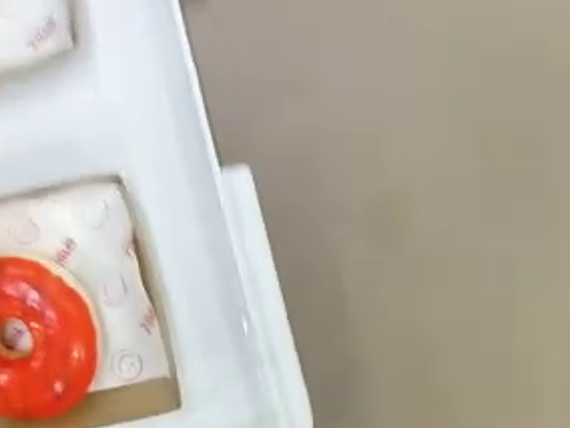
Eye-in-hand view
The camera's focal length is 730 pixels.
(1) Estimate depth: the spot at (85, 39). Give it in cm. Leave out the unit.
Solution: 37.3
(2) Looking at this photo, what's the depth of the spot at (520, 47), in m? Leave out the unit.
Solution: 0.387
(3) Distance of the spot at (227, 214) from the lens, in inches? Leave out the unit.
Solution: 14.4
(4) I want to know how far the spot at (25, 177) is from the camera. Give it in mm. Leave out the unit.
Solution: 380
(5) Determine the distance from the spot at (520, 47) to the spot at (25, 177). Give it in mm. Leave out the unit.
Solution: 282
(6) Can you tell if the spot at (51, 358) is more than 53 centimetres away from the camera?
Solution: No
